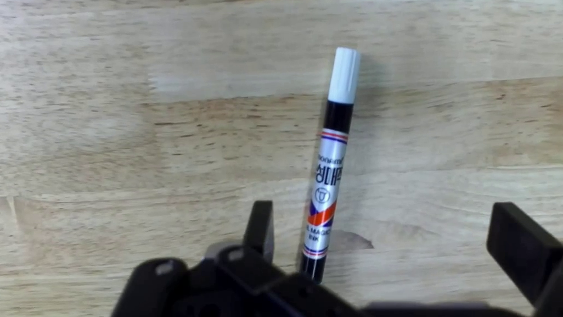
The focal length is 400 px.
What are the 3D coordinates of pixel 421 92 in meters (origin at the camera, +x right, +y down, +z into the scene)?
(0.080, -0.038, 0.226)

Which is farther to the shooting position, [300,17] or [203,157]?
[203,157]

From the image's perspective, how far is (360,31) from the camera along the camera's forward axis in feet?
0.719

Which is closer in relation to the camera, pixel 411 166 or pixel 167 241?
pixel 411 166

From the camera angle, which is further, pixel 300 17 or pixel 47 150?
pixel 47 150

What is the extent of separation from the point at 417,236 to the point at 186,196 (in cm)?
14.8

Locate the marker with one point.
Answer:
(330,166)

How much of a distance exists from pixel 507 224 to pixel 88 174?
0.229 meters

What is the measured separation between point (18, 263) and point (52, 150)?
0.085 meters

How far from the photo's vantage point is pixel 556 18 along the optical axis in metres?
0.210

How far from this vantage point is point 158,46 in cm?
22.9

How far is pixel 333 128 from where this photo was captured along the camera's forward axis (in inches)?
8.66

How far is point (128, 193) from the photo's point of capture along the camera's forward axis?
255 mm

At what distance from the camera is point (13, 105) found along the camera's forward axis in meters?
0.243

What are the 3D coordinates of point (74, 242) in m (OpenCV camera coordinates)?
(-0.132, 0.054, 0.267)

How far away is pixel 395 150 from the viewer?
23.6cm

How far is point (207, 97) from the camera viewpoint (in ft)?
0.771

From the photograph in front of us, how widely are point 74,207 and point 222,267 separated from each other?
0.187 m
